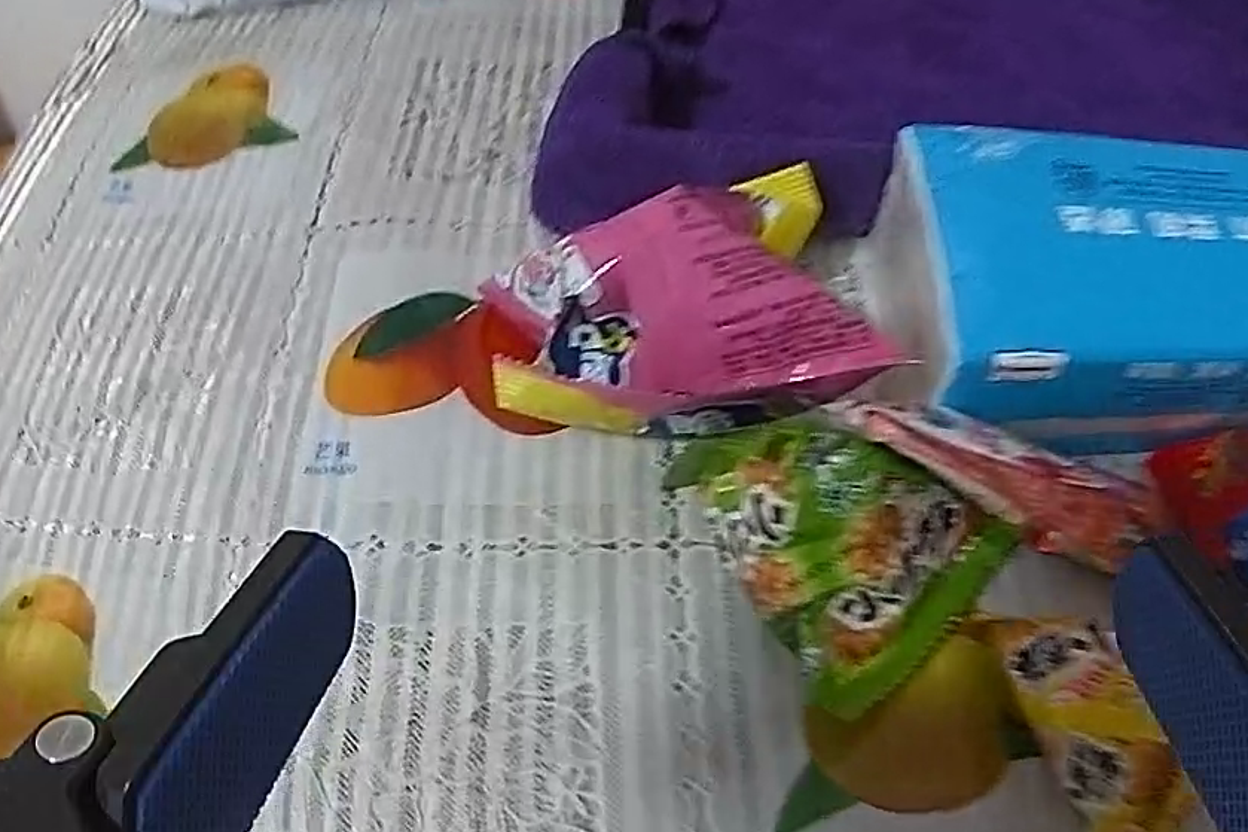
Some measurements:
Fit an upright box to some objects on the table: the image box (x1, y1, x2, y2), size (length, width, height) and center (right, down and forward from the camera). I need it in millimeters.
- green snack bag: [663, 418, 1019, 719]; [89, 54, 55]; [48, 35, 203] mm

